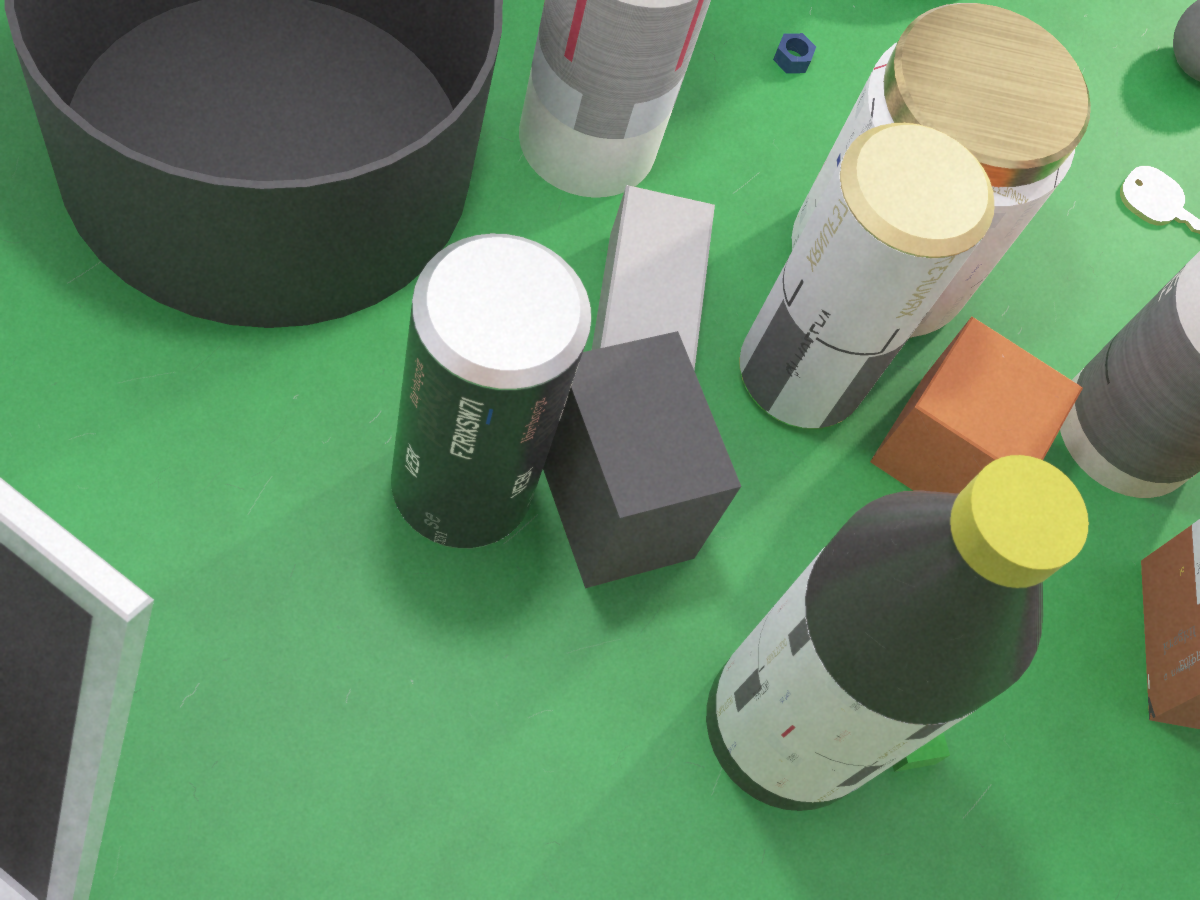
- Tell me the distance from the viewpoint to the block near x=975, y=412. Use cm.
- 54.0 centimetres.
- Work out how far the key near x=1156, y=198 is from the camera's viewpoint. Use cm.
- 66.4 centimetres.
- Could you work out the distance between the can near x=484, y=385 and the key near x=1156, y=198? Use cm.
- 39.1 centimetres.
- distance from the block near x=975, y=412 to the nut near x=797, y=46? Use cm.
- 21.7 centimetres.
